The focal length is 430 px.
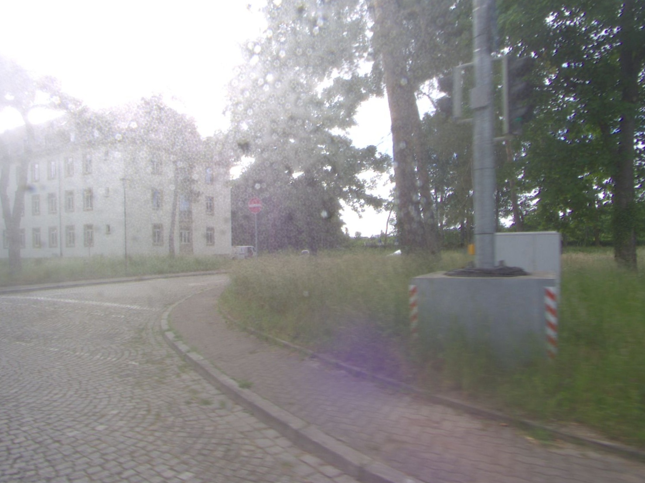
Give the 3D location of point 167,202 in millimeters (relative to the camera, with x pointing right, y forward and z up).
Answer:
(-16479, 44432, 3937)

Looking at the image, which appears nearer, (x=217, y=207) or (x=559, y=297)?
(x=559, y=297)

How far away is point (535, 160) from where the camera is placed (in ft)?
49.5

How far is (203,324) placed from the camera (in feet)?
28.7

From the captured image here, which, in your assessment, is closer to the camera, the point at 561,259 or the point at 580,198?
the point at 561,259

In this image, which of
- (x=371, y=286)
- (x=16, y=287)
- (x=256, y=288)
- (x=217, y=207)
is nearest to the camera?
(x=371, y=286)

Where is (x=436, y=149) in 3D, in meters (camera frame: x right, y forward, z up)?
(2.30, 8.94, 1.79)

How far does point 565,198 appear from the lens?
17251mm

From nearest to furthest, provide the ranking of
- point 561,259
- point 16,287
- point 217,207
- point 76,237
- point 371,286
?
point 371,286, point 561,259, point 16,287, point 76,237, point 217,207

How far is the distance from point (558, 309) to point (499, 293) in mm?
530

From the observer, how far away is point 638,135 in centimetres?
1576

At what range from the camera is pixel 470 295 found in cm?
460

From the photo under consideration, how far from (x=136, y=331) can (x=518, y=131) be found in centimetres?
761

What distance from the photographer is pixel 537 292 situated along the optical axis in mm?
4335

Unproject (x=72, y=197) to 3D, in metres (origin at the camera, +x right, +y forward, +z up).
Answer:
(-26.10, 43.07, 4.40)

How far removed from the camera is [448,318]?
464 cm

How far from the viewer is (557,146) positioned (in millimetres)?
14749

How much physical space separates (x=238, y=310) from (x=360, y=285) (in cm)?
335

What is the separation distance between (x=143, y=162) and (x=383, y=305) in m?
41.4

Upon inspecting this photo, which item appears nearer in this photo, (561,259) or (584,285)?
(561,259)

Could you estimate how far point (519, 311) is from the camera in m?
4.38

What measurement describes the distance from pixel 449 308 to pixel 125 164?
41.3 metres

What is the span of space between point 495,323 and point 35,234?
53.4 m
